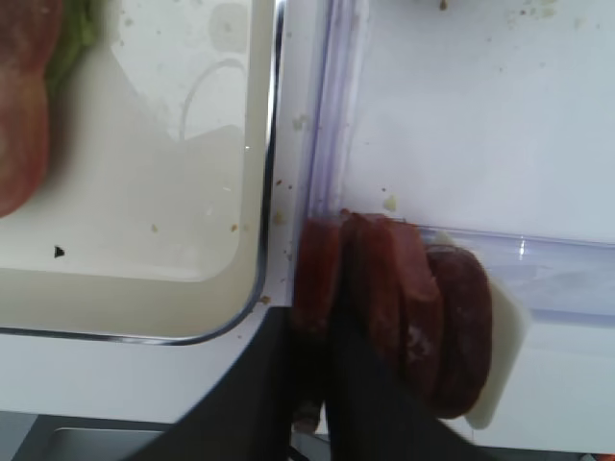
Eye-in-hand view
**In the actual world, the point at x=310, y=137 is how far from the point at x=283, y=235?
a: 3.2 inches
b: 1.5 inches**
b

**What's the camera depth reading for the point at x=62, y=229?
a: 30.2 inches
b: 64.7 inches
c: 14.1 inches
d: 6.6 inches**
d

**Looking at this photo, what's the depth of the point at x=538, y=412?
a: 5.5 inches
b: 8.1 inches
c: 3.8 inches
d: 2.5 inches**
b

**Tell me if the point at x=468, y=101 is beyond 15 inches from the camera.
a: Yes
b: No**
b

